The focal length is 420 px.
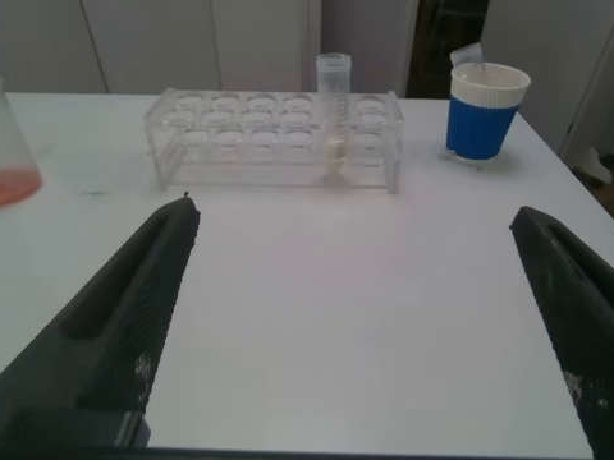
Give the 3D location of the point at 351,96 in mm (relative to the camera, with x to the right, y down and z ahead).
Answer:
(46, -137, 425)

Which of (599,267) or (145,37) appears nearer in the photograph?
(599,267)

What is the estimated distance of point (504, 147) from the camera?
1.596 ft

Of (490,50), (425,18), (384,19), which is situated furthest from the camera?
(425,18)

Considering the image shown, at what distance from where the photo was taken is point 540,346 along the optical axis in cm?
27.1

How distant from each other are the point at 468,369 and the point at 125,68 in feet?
4.779

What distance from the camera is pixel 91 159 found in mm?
471

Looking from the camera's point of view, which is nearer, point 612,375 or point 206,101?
point 612,375

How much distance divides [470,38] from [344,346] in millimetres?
2689

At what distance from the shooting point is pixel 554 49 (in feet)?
4.492

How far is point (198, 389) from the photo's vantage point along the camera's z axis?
0.252 metres

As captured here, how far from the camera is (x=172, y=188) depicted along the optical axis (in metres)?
0.423

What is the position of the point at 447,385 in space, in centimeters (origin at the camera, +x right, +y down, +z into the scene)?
(8.6, 9.6, 25.1)

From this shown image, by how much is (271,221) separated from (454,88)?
9.21 inches

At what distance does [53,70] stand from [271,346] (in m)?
1.423

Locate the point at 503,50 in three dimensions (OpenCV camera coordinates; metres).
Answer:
(0.686, -0.627, 1.424)

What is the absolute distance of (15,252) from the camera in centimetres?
35.2

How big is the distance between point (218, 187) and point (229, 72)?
101.9 cm

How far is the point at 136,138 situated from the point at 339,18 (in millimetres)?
863

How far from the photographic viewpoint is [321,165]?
419mm

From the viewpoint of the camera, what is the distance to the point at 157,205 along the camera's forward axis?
40.2 centimetres

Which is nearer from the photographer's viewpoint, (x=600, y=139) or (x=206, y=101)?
(x=206, y=101)

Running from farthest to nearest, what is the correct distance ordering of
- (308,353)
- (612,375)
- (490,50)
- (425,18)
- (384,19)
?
(425,18), (490,50), (384,19), (308,353), (612,375)
